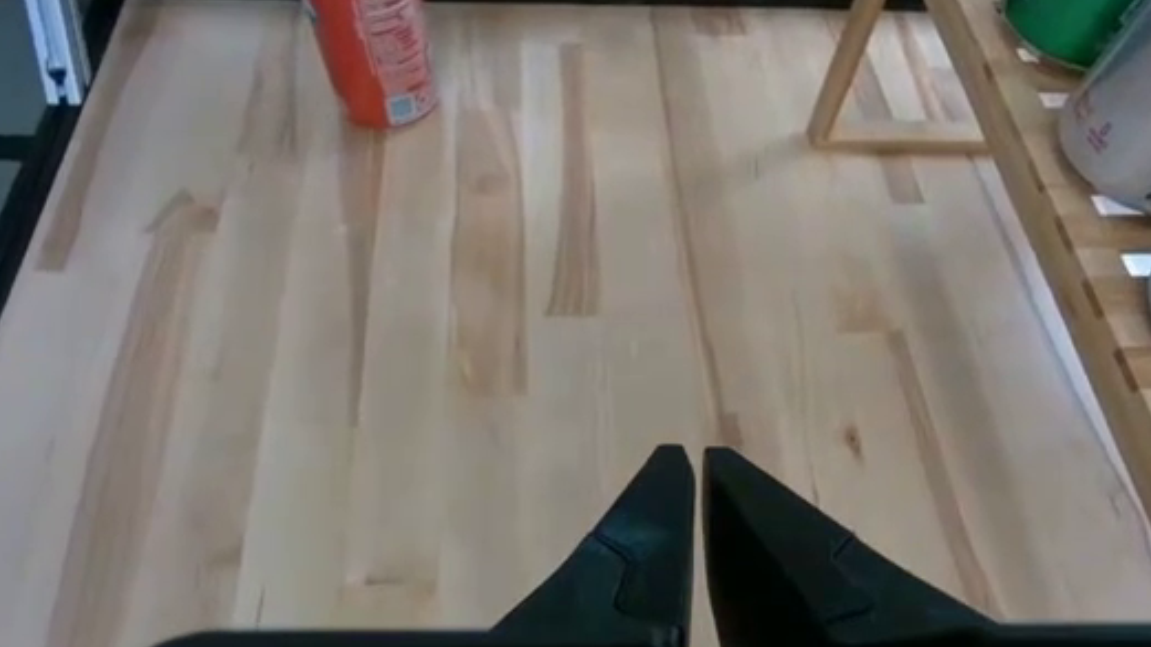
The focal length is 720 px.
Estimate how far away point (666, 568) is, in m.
0.068
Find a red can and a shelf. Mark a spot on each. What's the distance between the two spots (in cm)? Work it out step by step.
Red can: at (372, 40), depth ≈ 39.7 cm
Shelf: at (1079, 257), depth ≈ 24.2 cm
Difference across the image ≈ 33.2 cm
Depth difference = 39.7 − 24.2 = 15.5 cm
Total distance = √(difference across the image² + depth difference²) = √(33.2² + 15.5²) = 36.6 cm
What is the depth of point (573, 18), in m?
0.531
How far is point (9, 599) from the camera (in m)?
0.308
